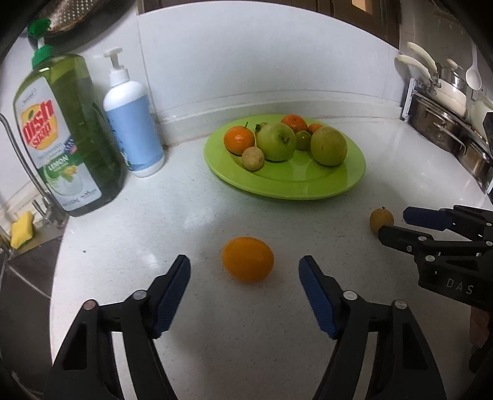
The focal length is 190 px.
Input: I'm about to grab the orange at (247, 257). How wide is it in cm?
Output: Approximately 3.6cm.
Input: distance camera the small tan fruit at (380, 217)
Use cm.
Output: Close to 14.6cm.
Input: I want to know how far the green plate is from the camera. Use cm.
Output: I'd say 21.2cm.
